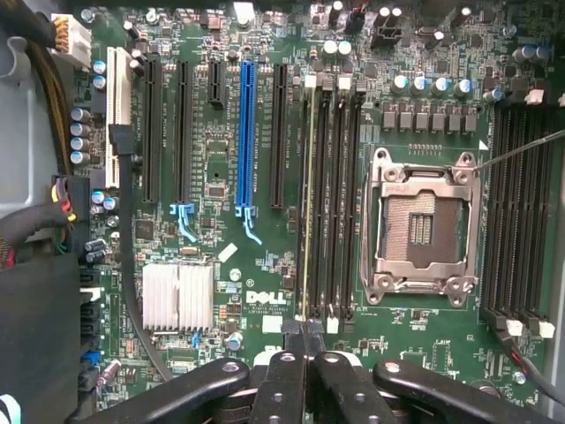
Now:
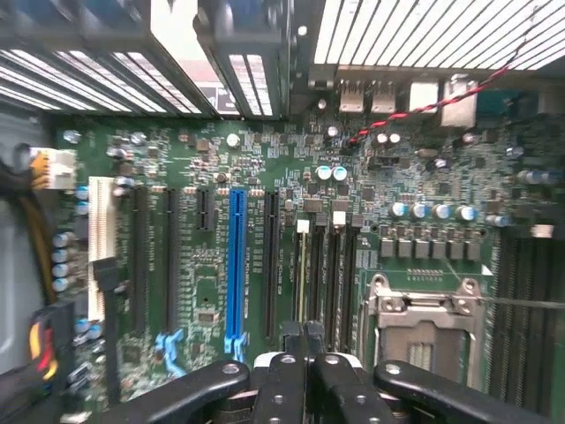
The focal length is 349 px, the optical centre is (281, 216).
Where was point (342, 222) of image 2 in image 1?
[348, 87]
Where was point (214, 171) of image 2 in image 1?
[226, 50]
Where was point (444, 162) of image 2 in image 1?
[443, 38]
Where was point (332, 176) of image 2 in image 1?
[337, 50]
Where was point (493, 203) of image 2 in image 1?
[489, 80]
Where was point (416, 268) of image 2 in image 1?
[416, 143]
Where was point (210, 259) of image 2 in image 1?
[221, 135]
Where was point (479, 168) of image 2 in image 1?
[476, 47]
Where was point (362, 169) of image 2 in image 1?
[365, 47]
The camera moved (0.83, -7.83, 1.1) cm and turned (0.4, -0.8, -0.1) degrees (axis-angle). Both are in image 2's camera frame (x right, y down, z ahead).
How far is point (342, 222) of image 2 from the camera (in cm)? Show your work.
In image 1: (348, 87)
Lens distortion: small
Corrected for the turn = (348, 87) rotated by (-0.4, 0.8, 0.1) degrees = (353, 90)
Parallax in y = 90 - 222 = -132 px
Pixels from centre = 90 - 216 = -126 px
Depth = (focal length · move down - pixels from centre · move ahead) / parallax = (349 · (-7.83) - (-126) · 1.1) / (-132) = (-2732.67 - (-138.6)) / (-132) = -2594.07 / (-132) = 19.7 cm
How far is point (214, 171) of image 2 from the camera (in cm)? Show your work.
In image 1: (226, 50)
Lens distortion: small
Corrected for the turn = (226, 50) rotated by (-0.4, 0.8, 0.1) degrees = (231, 53)
Parallax in y = 53 - 171 = -118 px
Pixels from centre = 53 - 216 = -163 px
Depth = (focal length · move down - pixels from centre · move ahead) / parallax = (349 · (-7.83) - (-163) · 1.1) / (-118) = (-2732.67 - (-179.3)) / (-118) = -2553.37 / (-118) = 21.6 cm
